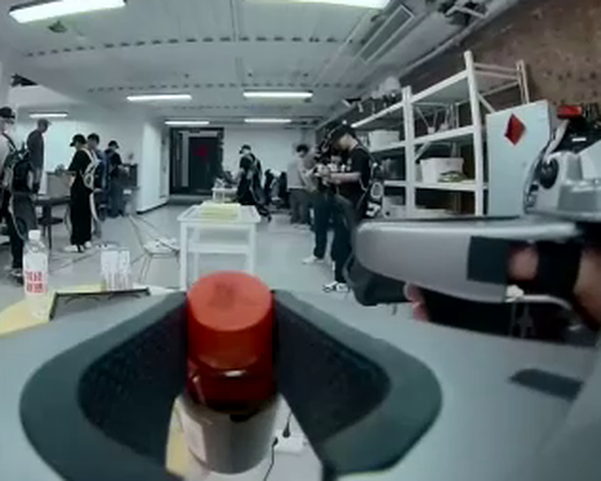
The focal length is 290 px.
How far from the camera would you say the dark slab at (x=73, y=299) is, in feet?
1.9 feet.
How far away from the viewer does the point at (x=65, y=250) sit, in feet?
10.0 feet.
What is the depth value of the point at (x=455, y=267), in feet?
0.4 feet.
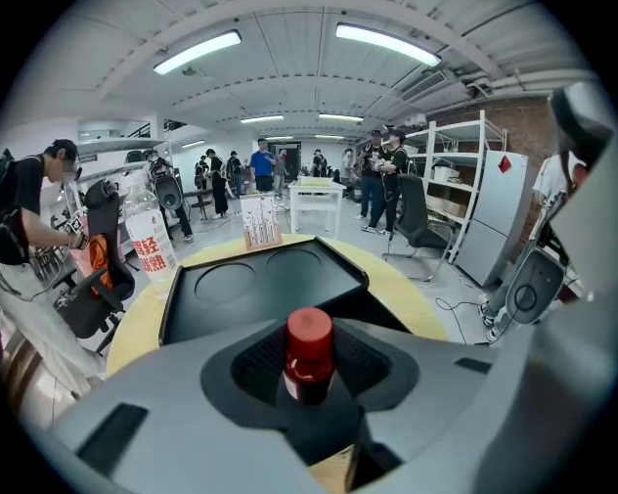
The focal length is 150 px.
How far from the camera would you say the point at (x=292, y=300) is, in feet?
0.5 feet.
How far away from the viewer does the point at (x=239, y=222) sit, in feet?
9.2 feet.
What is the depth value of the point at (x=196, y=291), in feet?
0.5 feet.
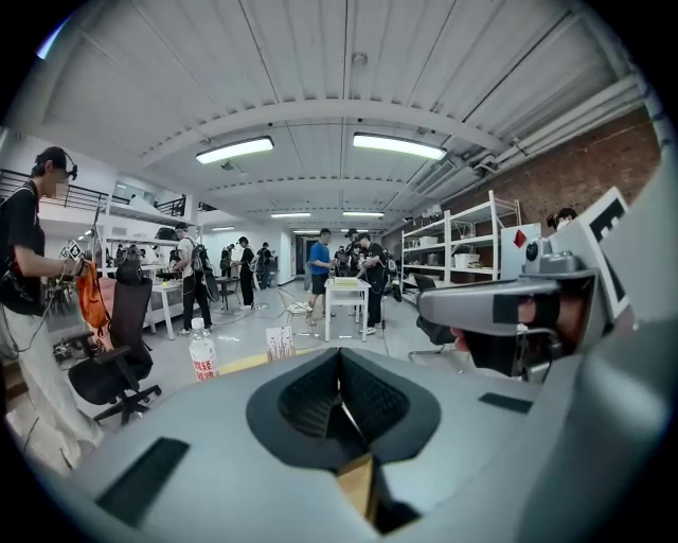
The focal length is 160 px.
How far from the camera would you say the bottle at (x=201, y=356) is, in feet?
0.9 feet.
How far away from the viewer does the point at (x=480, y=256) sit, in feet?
7.6 feet.
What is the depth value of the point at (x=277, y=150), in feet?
7.1 feet.
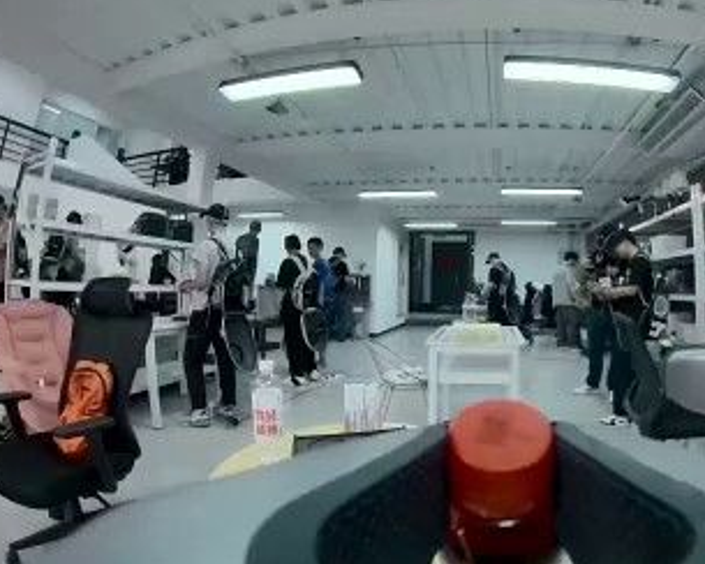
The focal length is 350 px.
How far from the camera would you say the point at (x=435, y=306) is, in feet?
17.8 feet.
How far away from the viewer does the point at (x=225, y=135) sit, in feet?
14.7 feet.
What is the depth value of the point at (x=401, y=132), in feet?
12.8 feet.
